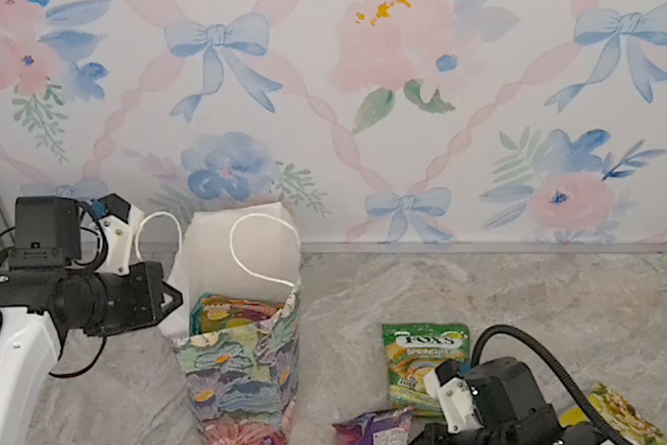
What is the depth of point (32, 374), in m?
0.562
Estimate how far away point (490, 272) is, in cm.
120.4
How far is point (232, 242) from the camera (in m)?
0.829
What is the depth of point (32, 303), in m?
0.582
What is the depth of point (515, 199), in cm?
118.9
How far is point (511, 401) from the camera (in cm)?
69.9
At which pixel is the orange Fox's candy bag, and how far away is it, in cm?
(210, 315), 98.1 cm
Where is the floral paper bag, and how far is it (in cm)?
(233, 293), 100.6 cm
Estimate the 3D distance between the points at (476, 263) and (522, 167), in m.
0.174
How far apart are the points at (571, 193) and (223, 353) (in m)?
0.699
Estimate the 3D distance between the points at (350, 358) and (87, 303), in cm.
48.6
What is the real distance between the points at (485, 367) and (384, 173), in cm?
51.1
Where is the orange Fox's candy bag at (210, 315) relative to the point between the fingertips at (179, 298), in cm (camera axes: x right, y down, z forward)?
1.8, 1.9, 13.1
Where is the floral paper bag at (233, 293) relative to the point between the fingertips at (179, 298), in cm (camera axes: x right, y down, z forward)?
4.8, -1.2, 15.6
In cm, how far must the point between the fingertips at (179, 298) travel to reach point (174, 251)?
5.7
